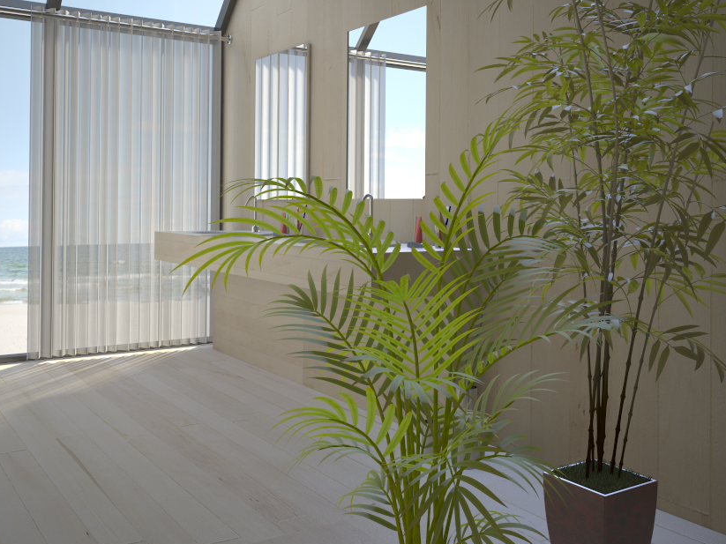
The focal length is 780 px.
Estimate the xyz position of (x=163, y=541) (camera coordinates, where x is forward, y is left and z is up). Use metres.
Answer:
(2.27, 0.56, -0.75)

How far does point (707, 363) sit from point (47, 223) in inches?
146

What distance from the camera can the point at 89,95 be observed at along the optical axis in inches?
183

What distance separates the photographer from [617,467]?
2097 mm

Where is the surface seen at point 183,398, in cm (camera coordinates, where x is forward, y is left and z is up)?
(388, 88, -61)

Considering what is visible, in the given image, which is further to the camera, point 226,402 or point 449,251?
point 226,402

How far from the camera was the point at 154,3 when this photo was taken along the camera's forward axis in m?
14.4

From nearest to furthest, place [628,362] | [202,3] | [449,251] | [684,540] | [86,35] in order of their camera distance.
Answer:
[449,251], [628,362], [684,540], [86,35], [202,3]

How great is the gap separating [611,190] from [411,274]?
1.10 m

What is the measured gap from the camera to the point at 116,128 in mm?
4761

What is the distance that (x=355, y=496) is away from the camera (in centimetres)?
262

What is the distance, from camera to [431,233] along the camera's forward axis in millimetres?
1490

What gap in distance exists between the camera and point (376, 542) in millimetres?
2279

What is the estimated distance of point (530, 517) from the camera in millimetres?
2466

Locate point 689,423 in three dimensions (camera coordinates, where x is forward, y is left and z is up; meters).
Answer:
(2.44, -0.99, -0.46)

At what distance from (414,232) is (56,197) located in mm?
2428

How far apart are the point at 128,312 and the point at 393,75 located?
2364mm

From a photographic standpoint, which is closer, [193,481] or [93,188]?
[193,481]

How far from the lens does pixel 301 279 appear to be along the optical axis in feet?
10.9

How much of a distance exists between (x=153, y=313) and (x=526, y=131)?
365 centimetres

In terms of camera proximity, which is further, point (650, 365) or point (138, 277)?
point (138, 277)

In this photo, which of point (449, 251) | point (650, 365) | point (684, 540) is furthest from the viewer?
point (684, 540)

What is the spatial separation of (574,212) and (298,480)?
134 centimetres
